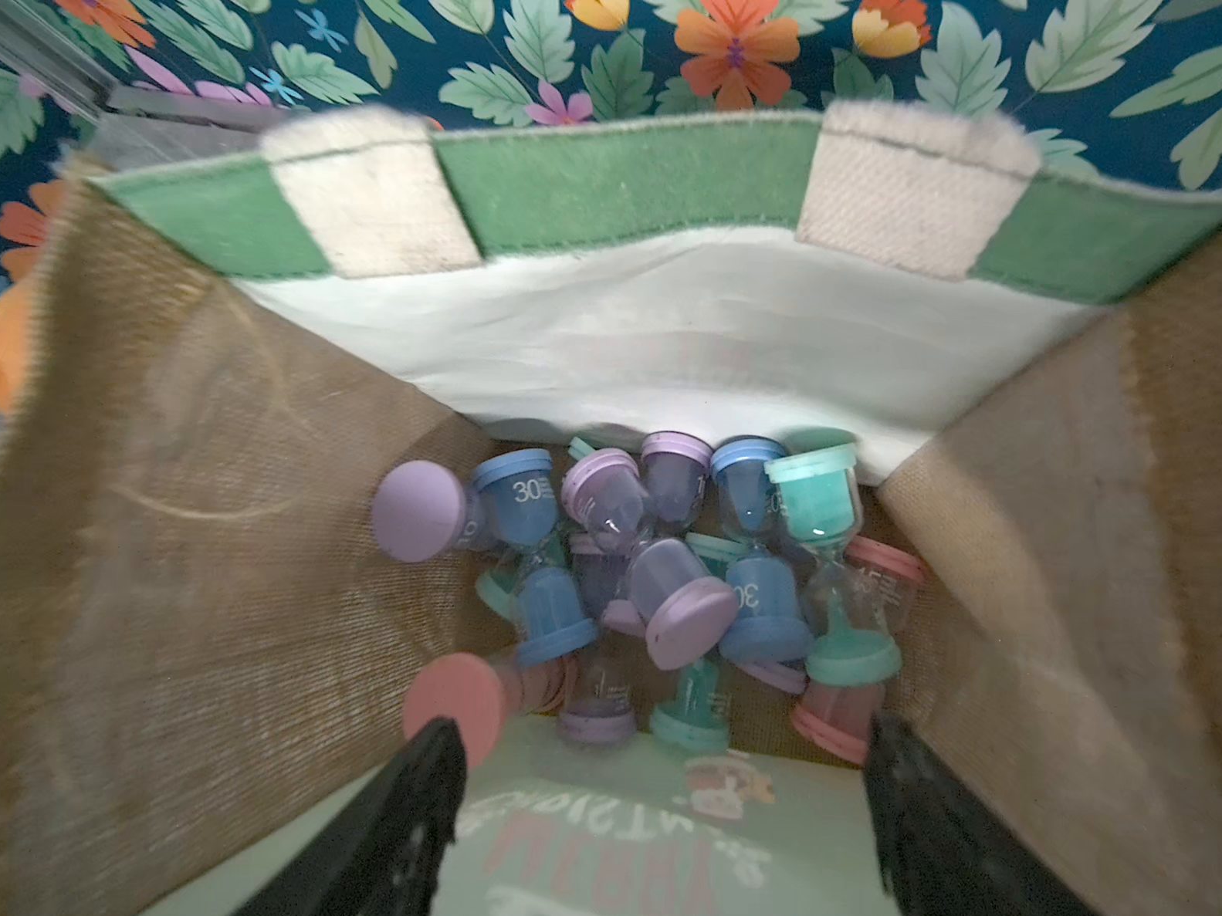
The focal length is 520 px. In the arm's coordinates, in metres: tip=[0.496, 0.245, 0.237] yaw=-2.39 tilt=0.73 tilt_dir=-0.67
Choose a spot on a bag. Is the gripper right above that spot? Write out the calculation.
Bag: pixel (349, 300)
Going straight down, the gripper lands at: (693, 663)
Error right in the image: about -0.085 m
Error up in the image: about 0.097 m
Image right, in the arm's axes = (cos(yaw), sin(yaw)) = (cos(-2.39), sin(-2.39)) = (-0.731, -0.683)
Image up, in the arm's axes = (-sin(yaw), cos(yaw)) = (0.683, -0.731)
Move = error right * image right + error up * image up = -0.085 * (-0.731, -0.683) + 0.097 * (0.683, -0.731) = (0.128, -0.013) m
Target = tip + move = (0.496, 0.245) + (0.128, -0.013) = (0.624, 0.232) m
Length of the move = sqrt(0.128^2 + (-0.013)^2) = 0.129 m
Lined up (within 0.02 m)? 0.129 >= 0.02, so no
